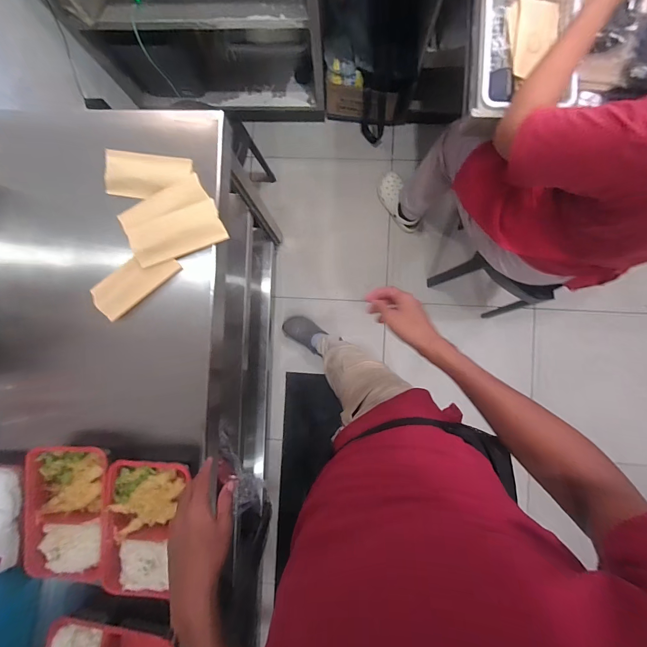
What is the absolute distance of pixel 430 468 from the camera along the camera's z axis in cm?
35.6

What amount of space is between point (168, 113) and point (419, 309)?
606mm

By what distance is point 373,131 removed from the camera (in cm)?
132.0

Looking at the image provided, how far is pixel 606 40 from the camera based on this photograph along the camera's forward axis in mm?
578

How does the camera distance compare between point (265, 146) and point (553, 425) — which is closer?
point (553, 425)

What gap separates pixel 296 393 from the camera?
1.26 meters

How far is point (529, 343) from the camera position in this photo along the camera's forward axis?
4.250ft

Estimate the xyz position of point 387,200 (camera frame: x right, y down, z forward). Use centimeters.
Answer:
(26.0, -50.4, 130.4)

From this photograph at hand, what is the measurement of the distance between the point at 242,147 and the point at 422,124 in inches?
31.02

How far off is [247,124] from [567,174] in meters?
1.21

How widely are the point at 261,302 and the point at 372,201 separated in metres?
0.63

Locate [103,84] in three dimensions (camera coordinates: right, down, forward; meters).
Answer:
(-0.776, -0.843, 1.107)

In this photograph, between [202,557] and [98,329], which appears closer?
[202,557]

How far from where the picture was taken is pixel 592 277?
0.68 metres

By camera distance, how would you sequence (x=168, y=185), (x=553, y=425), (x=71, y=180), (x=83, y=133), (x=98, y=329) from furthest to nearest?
(x=83, y=133), (x=71, y=180), (x=98, y=329), (x=168, y=185), (x=553, y=425)

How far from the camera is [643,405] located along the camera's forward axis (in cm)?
123.6

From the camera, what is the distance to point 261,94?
1.25 metres

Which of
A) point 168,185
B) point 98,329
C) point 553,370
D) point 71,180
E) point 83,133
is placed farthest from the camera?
point 553,370

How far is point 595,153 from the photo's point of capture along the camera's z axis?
43.7cm

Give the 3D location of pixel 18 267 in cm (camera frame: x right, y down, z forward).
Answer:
(-61.7, -11.4, 64.1)

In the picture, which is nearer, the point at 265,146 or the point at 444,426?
the point at 444,426

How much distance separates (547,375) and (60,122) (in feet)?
6.17

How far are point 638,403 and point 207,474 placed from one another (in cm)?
156.0
